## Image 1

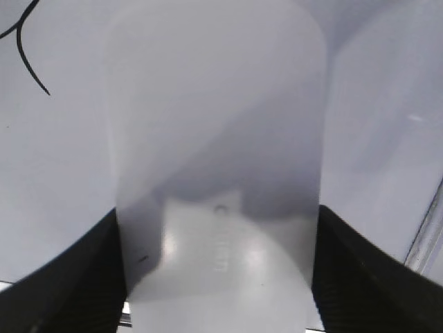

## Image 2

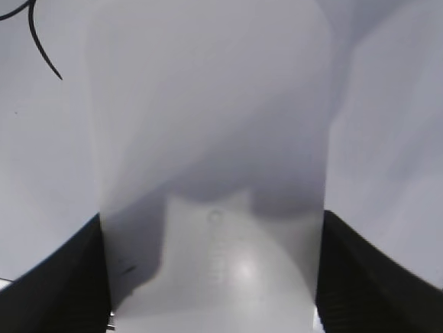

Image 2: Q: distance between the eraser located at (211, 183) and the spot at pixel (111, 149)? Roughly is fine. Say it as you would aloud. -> One inch.
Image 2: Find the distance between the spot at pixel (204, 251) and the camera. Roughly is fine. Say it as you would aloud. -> Four inches.
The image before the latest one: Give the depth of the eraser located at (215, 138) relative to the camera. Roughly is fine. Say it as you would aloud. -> Four inches.
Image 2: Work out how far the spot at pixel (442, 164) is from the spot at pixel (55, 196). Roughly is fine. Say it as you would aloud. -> Nine inches.
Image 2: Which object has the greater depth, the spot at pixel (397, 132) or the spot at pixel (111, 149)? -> The spot at pixel (397, 132).
